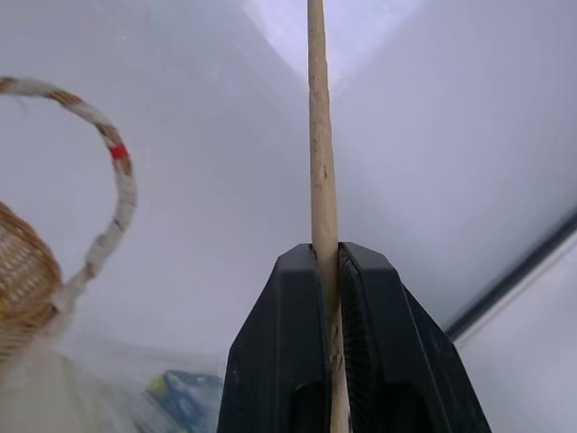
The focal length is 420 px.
Point to a chopstick, then give the depth in millimeters.
<319, 117>, 112 mm
